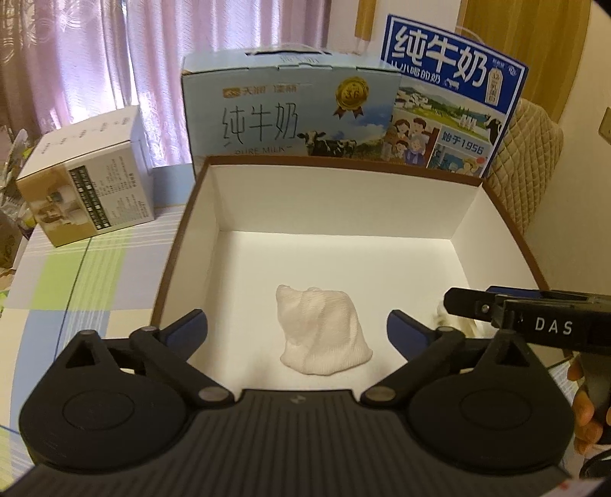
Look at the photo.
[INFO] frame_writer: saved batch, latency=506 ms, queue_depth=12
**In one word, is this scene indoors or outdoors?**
Indoors

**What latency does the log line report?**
The log line reports a latency of 506 ms.

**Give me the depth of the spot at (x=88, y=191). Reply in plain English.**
That's 28.8 cm.

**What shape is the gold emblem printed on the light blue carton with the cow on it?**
A round medal with ribbons

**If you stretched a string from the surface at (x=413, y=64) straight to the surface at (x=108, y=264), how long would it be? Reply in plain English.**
Somewhere around 51.2 cm.

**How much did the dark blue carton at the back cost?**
I can't tell what it cost from the photo.

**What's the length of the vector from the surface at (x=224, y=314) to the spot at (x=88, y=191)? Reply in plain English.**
That's roughly 23.8 cm.

